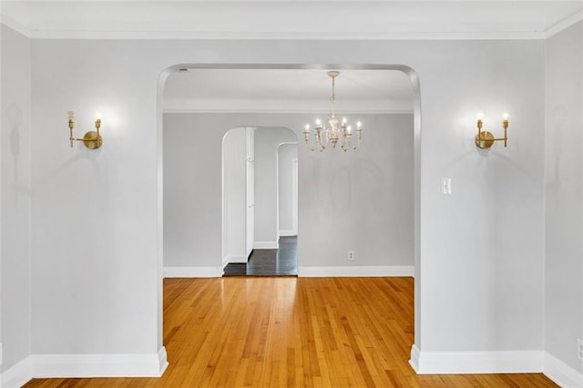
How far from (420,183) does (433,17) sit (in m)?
1.22

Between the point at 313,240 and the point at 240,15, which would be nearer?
the point at 240,15

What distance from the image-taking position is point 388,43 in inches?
113

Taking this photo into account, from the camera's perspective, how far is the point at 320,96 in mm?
5375

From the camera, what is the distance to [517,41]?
285cm

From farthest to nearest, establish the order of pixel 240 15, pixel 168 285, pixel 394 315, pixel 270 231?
pixel 270 231
pixel 168 285
pixel 394 315
pixel 240 15

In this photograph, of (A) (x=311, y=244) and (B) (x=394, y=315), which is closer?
(B) (x=394, y=315)

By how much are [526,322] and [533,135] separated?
4.66 ft

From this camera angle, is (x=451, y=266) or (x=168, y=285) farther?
(x=168, y=285)

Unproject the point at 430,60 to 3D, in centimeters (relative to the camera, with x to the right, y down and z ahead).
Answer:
(105, -101, 286)

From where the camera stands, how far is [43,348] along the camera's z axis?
2797mm

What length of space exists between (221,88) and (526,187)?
3.70 m

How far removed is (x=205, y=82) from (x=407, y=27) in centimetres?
270

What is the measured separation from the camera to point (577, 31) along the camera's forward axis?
256 centimetres

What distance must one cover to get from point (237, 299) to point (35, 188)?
2596mm

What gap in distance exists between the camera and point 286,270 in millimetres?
6391

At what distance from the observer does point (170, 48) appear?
2.83 meters

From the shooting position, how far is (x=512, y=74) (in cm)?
286

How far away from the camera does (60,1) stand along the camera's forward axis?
2.57 metres

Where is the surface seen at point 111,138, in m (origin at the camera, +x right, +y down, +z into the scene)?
(-1.34, -0.41, 2.82)

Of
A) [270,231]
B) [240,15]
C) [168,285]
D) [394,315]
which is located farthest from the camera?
[270,231]

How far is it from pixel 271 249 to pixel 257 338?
5.21 m

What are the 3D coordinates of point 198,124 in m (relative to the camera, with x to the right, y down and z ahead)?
(-1.42, -1.06, 5.75)
